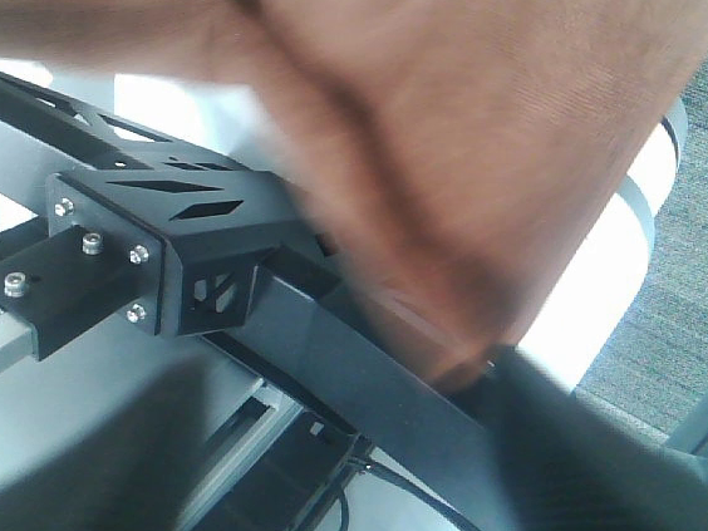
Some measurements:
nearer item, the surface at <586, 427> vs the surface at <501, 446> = The surface at <586, 427>.
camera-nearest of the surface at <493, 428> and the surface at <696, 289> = The surface at <493, 428>.
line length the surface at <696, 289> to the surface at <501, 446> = 89 centimeters.
